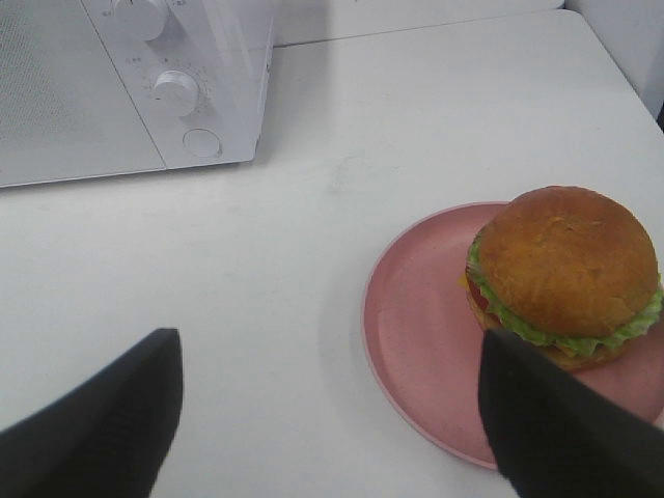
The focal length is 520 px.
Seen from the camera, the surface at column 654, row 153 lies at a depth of 48 centimeters.
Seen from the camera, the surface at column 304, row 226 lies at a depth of 48 centimeters.
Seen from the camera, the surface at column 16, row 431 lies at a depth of 7 centimeters.
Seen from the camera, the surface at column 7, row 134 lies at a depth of 50 centimeters.
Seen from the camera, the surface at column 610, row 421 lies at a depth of 8 centimeters.
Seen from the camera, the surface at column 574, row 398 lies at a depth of 9 centimeters.
